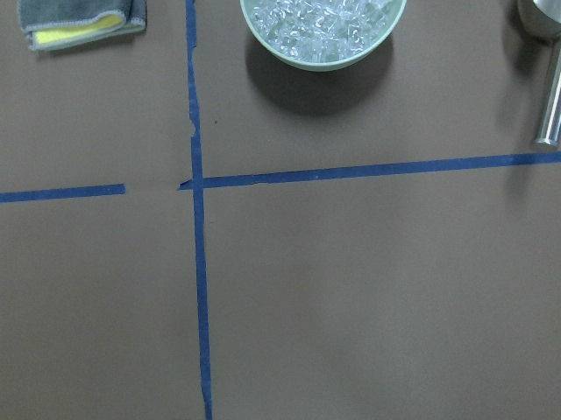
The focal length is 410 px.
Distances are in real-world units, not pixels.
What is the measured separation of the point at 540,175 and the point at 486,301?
0.391ft

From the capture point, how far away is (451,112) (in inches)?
14.22

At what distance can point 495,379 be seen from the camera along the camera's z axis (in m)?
0.349

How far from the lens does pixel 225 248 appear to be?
1.240 feet

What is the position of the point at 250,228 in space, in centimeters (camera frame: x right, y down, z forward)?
(-2.9, 1.9, 37.6)

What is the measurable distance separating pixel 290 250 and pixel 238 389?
13.6 cm

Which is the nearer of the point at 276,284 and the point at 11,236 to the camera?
the point at 276,284

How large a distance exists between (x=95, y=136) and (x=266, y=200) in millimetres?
181

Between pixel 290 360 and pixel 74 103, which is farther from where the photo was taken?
pixel 74 103

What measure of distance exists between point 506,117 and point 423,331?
0.202m

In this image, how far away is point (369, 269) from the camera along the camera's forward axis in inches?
14.31

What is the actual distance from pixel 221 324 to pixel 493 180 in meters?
0.276

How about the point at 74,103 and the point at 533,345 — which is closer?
the point at 533,345

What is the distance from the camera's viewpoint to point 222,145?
382 millimetres

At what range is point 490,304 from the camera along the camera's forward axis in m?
0.352

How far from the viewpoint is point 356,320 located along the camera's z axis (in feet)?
1.190

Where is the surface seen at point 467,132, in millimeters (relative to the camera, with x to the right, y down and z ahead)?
(165, -68, 359)

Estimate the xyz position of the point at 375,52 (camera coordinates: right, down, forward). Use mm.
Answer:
(86, -144, 371)

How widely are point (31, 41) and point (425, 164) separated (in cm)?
39.4

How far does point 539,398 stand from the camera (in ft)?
1.129

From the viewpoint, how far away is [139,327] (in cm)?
38.3
